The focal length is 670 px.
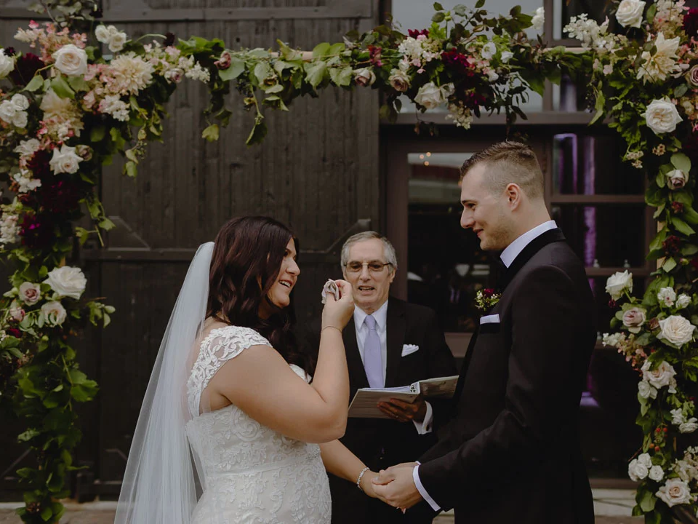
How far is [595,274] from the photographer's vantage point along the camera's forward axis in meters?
5.20

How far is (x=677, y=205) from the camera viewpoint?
128 inches

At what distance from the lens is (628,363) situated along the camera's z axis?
5139 mm

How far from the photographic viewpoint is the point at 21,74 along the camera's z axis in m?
3.35

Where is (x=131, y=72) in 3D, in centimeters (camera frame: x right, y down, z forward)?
(-106, -93, 333)

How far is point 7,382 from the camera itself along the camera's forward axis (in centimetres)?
343

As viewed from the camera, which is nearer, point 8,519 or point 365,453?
point 365,453

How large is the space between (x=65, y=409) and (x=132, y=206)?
2010 mm

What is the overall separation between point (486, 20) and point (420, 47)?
339mm

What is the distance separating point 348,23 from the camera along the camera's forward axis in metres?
4.97

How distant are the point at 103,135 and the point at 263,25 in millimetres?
2021

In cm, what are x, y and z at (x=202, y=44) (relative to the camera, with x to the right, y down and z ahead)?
(-73, -108, 338)

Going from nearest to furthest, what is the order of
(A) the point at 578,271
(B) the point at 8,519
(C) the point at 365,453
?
(A) the point at 578,271 < (C) the point at 365,453 < (B) the point at 8,519

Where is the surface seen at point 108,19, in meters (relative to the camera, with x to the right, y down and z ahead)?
(-1.78, -1.79, 5.02)

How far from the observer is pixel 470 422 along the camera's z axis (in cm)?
219

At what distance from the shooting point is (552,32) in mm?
5080

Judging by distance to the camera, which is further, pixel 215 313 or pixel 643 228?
pixel 643 228

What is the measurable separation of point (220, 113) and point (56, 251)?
3.63ft

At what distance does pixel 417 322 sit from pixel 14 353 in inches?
78.3

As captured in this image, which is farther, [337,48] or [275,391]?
[337,48]

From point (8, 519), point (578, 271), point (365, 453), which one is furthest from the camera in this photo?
point (8, 519)

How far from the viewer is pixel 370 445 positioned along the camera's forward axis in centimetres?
319

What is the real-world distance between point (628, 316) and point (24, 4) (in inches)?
189
